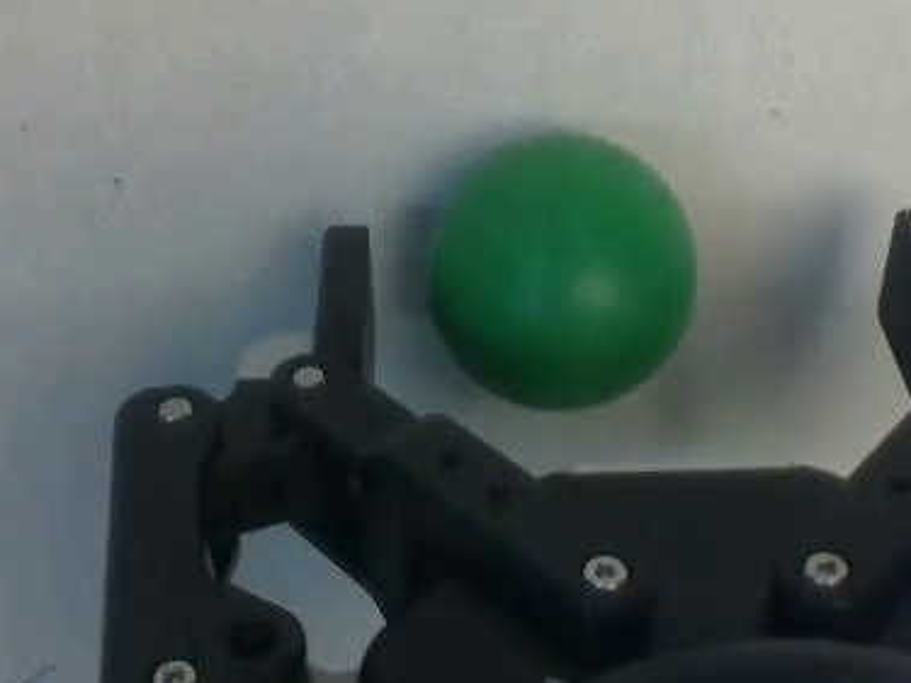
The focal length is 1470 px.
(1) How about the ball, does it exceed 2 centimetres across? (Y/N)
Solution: Y
